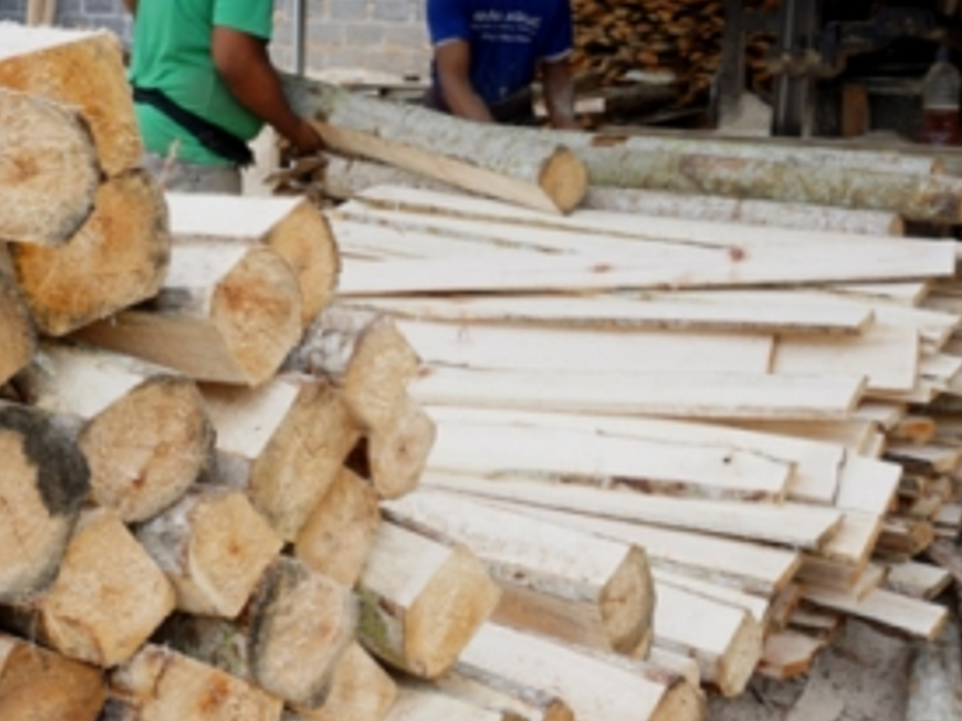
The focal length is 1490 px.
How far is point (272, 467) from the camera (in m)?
2.238
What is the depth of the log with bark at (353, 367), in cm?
237.1
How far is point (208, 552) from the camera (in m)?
2.092
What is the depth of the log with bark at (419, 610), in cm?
251.6
